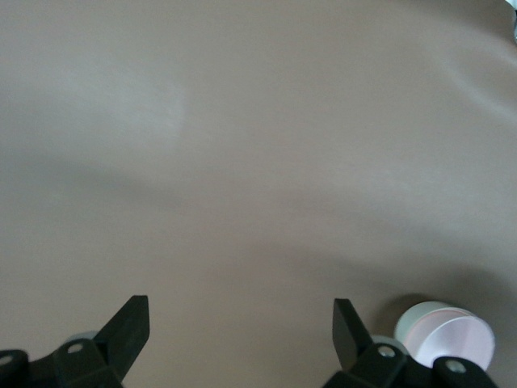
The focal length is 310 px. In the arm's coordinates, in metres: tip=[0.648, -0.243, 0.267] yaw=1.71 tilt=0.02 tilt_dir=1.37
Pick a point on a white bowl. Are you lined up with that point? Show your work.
White bowl: pixel (413, 321)
Going straight down, the gripper lands at: (249, 224)
Offset right in the picture ≈ 0.219 m
Offset up in the picture ≈ -0.134 m
Picture right, in the arm's axes = (cos(yaw), sin(yaw)) = (cos(1.71), sin(1.71)) = (-0.139, 0.990)
Picture up, in the arm's axes = (-sin(yaw), cos(yaw)) = (-0.990, -0.139)
Move = offset right × picture right + offset up × picture up = 0.219 × (-0.139, 0.990) + (-0.134) × (-0.990, -0.139) = (0.102, 0.235) m
Target = tip + move = (0.648, -0.243) + (0.102, 0.235) = (0.750, -0.008) m
Distance to move = √(0.102² + 0.235²) = 0.256 m
Lined up (within 0.02 m)? 0.256 ≥ 0.02, so no
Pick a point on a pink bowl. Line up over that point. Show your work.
Pink bowl: pixel (454, 339)
Going straight down, the gripper lands at: (249, 224)
Offset right in the picture ≈ 0.257 m
Offset up in the picture ≈ -0.143 m
Picture right, in the arm's axes = (cos(yaw), sin(yaw)) = (cos(1.71), sin(1.71)) = (-0.139, 0.990)
Picture up, in the arm's axes = (-sin(yaw), cos(yaw)) = (-0.990, -0.139)
Move = offset right × picture right + offset up × picture up = 0.257 × (-0.139, 0.990) + (-0.143) × (-0.990, -0.139) = (0.106, 0.274) m
Target = tip + move = (0.648, -0.243) + (0.106, 0.274) = (0.754, 0.031) m
Distance to move = √(0.106² + 0.274²) = 0.294 m
Lined up already (within 0.02 m)? 0.294 ≥ 0.02, so no
